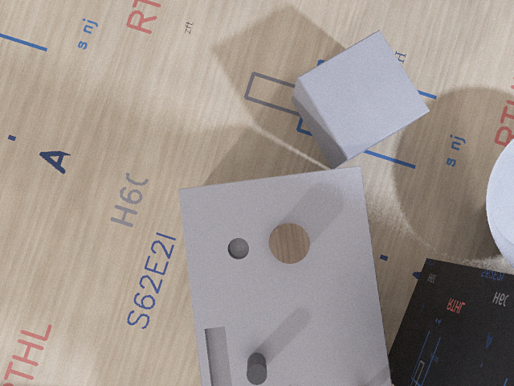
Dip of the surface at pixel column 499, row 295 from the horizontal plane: 90 deg
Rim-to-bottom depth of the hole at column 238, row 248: 2cm
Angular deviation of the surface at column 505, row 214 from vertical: 90 deg
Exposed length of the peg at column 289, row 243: 2cm
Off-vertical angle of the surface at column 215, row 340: 90 deg
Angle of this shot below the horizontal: 86 deg
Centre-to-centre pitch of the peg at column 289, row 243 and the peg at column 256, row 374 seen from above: 7cm
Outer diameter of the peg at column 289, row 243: 2cm
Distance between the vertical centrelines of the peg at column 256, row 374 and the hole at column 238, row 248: 6cm
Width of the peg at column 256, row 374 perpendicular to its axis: 1cm
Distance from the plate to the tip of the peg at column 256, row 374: 2cm
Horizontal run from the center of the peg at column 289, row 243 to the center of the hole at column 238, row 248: 3cm
